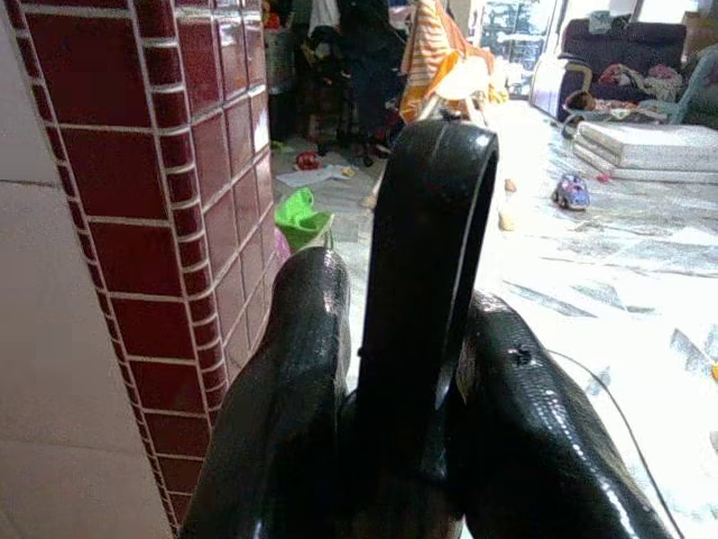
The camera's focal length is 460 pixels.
Question: Given the dustpan handle at (426, 281) and the spot at pixel (226, 301), return the one closer to the camera.
Answer: dustpan handle at (426, 281)

Question: Which of the spot at pixel (541, 385) or the spot at pixel (129, 336) is the shorter distance from the camera?
Answer: spot at pixel (541, 385)

Question: Report the depth value at the spot at pixel (663, 396). Answer in centimeters. Just the number.
Answer: 111.0

Question: how far is it the spot at pixel (491, 359) to the spot at pixel (129, 336)
Answer in centimeters. Just the number.
Answer: 27.7

Question: What is the distance between the spot at pixel (226, 301) and the spot at pixel (663, 396), measured point to point, in centimeters? Just the number.
Answer: 118.8

